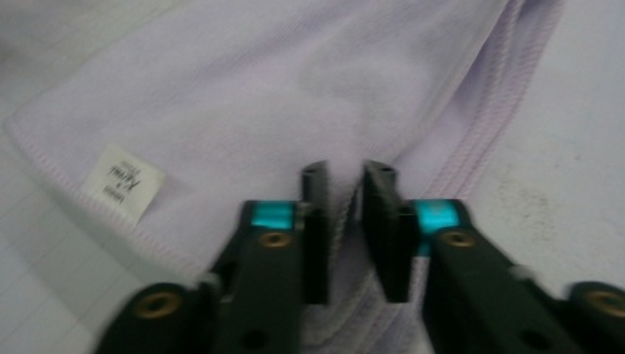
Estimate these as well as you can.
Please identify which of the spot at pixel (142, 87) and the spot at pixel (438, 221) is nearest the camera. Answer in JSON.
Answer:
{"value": "spot at pixel (438, 221)"}
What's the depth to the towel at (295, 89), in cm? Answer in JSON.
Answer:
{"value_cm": 17.6}
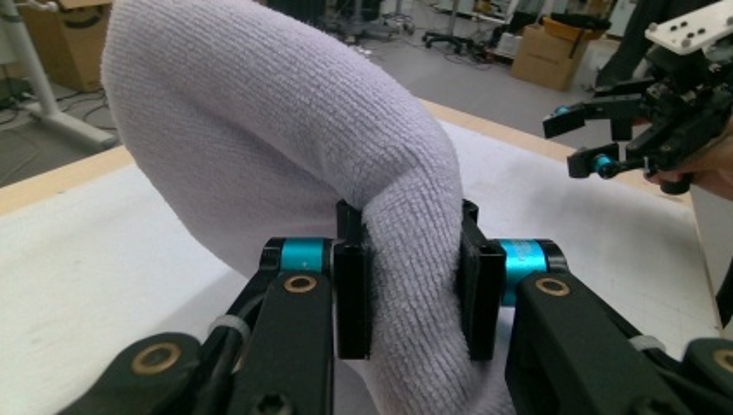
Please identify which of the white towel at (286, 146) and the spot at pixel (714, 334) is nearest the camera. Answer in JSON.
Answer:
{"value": "white towel at (286, 146)"}
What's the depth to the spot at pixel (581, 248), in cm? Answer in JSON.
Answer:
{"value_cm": 34.3}
